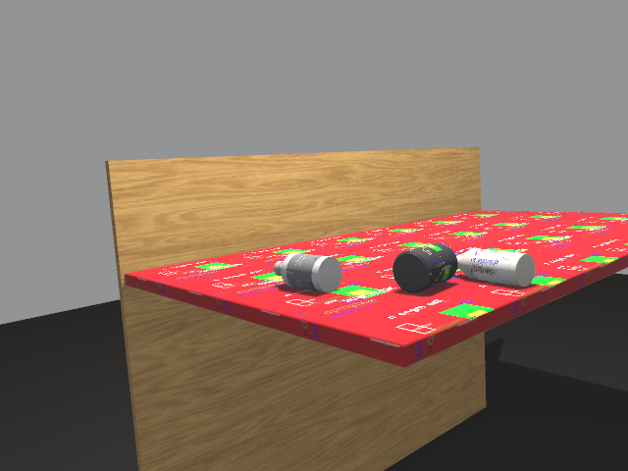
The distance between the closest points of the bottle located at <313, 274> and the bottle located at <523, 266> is 216 millimetres.
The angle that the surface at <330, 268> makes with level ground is 90 deg.
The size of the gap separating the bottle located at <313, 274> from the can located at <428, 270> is 97 millimetres.
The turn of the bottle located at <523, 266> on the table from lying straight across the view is 55 deg.
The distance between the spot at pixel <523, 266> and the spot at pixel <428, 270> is 167 millimetres.
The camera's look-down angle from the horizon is 7 deg.
